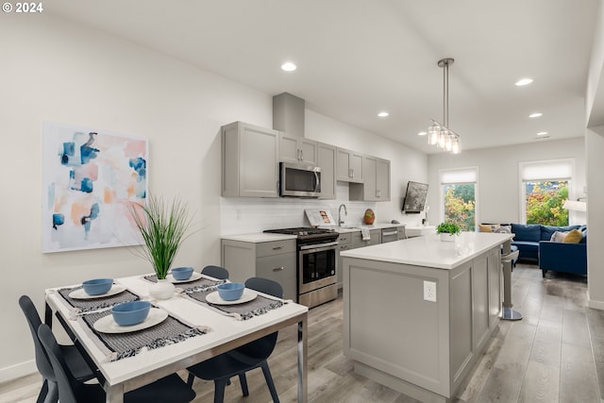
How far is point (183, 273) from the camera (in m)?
2.07
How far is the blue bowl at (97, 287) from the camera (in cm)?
173.0
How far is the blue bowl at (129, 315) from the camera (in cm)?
129.8
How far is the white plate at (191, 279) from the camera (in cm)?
212.5
